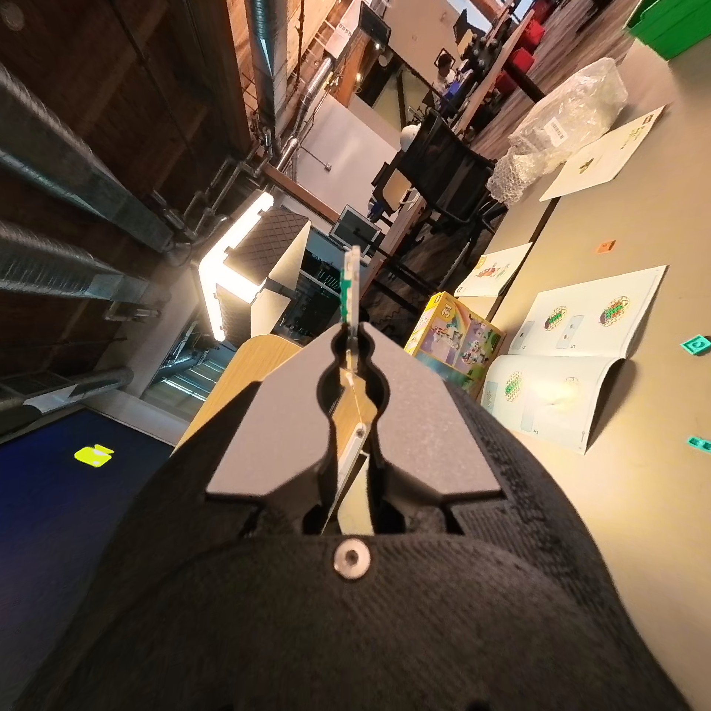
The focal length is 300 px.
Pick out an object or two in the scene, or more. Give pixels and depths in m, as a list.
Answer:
- lego box (454,342): 0.498 m
- open instruction booklet (569,369): 0.367 m
- thin pale round plate (353,284): 0.126 m
- green bin (673,23): 0.486 m
- plastic bag (569,115): 0.578 m
- white sheet (600,157): 0.560 m

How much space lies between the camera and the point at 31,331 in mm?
3084

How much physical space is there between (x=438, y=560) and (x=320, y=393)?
54 mm

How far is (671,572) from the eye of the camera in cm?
22.5

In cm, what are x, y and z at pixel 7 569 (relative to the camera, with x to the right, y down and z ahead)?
(-110.1, 67.7, 94.3)

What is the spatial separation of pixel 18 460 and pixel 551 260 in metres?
2.092

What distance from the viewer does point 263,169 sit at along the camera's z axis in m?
4.793

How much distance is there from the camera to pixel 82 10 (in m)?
2.197

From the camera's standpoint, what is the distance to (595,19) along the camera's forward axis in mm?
3080

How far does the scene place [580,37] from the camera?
10.438 feet

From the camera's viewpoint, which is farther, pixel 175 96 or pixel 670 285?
pixel 175 96

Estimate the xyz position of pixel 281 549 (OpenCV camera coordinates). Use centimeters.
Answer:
(-1.3, 3.3, 5.1)

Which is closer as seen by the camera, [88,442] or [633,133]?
[633,133]

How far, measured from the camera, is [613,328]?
36.1cm

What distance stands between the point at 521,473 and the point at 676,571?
0.943 ft

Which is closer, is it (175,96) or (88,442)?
(88,442)

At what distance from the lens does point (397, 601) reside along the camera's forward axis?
0.149 ft

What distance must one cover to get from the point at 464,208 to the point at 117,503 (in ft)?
8.972
